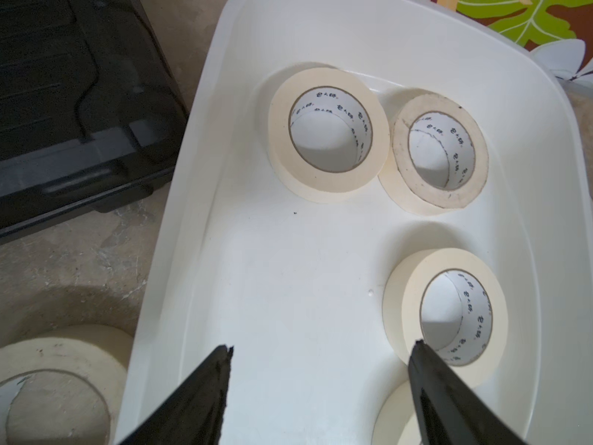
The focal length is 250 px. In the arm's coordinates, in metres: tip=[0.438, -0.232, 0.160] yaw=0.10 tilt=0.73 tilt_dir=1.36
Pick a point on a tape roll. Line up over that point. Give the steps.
Tape roll: pixel (310, 118)
Spot straight below the gripper: (285, 312)
Gap right in the picture ≈ 0.019 m
Gap up in the picture ≈ 0.183 m
Picture right, in the arm's axes = (cos(yaw), sin(yaw)) = (cos(0.10), sin(0.10)) = (0.995, 0.100)
Picture up, in the arm's axes = (-sin(yaw), cos(yaw)) = (-0.100, 0.995)
Move = gap right × picture right + gap up × picture up = 0.019 × (0.995, 0.100) + 0.183 × (-0.100, 0.995) = (0.001, 0.184) m
Goal = tip + move = (0.438, -0.232) + (0.001, 0.184) = (0.439, -0.048) m
Length of the move = √(0.001² + 0.184²) = 0.184 m
Lined up before moving (within 0.02 m)? 0.184 ≥ 0.02, so no
